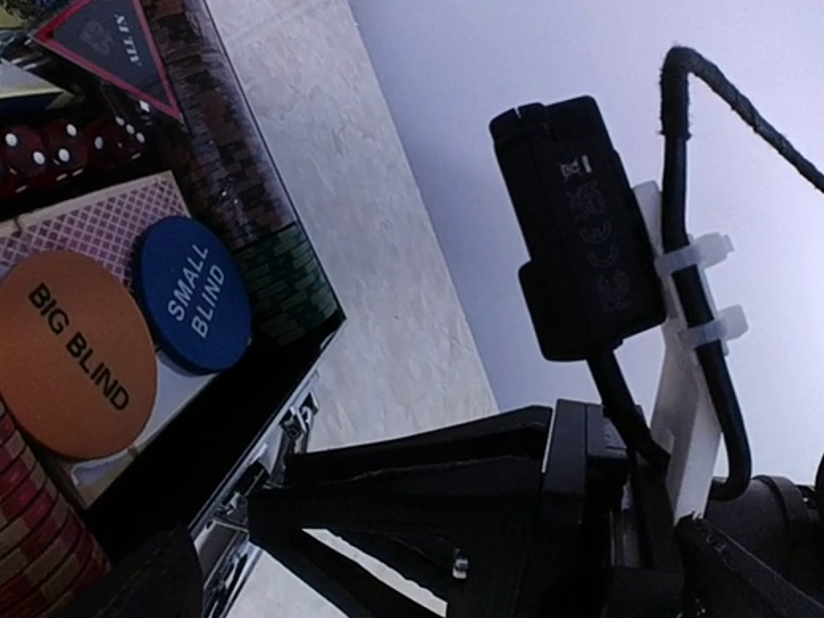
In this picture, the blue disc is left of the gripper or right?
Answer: Left
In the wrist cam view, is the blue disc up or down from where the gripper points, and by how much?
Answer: Up: 2.1 centimeters
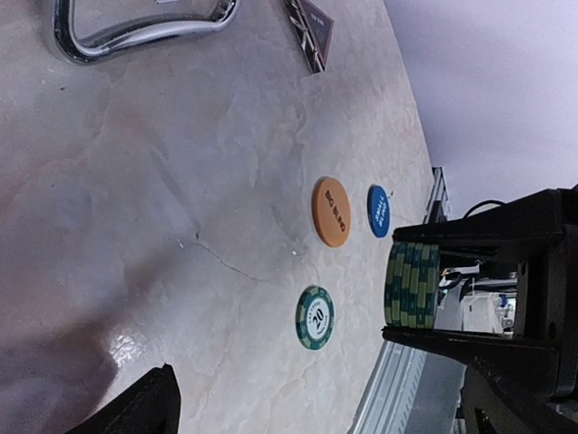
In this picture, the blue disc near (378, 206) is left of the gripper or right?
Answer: Right
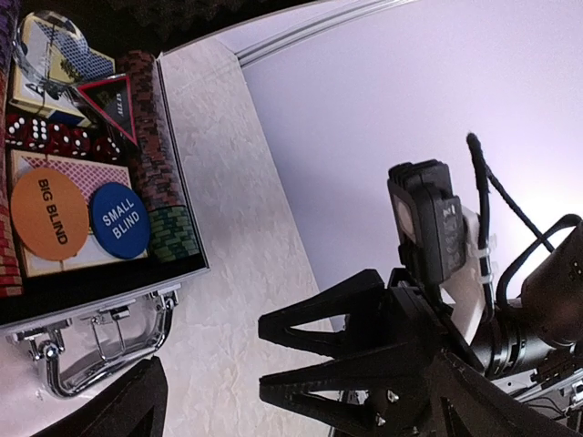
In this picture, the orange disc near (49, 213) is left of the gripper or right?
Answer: Left
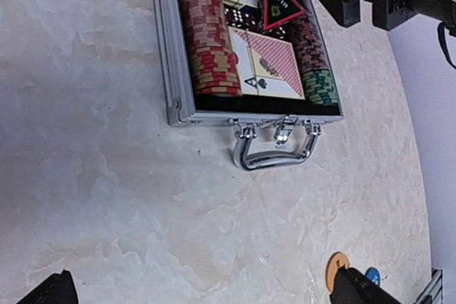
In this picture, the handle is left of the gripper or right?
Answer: Right
